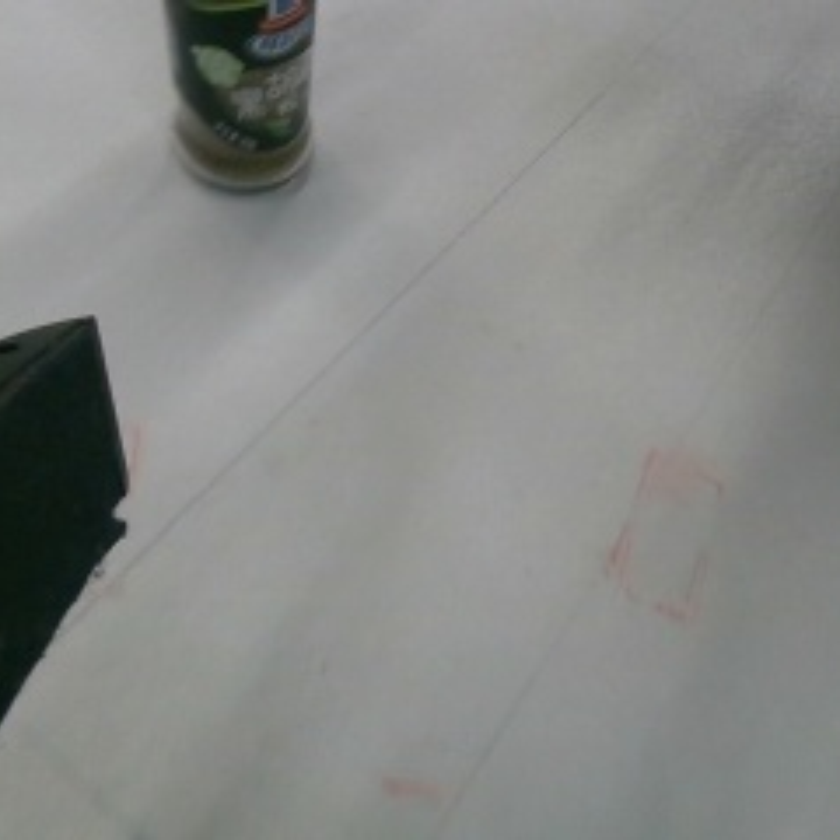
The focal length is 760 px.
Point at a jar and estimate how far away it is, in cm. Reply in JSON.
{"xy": [239, 92], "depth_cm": 19.2}
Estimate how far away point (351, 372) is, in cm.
21.0
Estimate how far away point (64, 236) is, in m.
0.21
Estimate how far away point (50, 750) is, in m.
0.16
